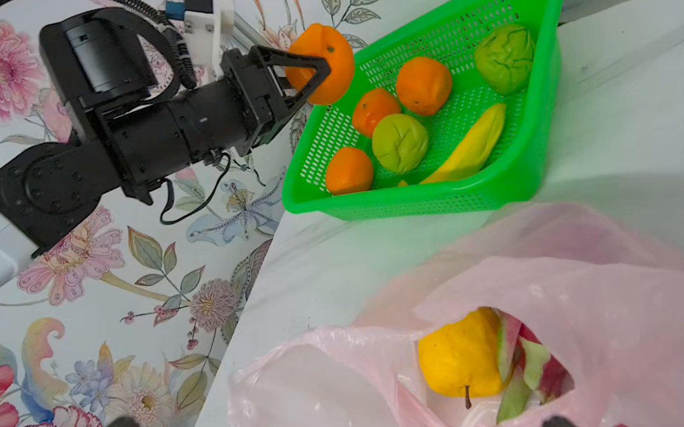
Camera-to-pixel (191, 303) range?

Approx. 73.0 centimeters

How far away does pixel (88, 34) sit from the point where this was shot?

Approx. 29.5 centimeters

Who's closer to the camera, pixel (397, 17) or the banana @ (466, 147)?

The banana @ (466, 147)

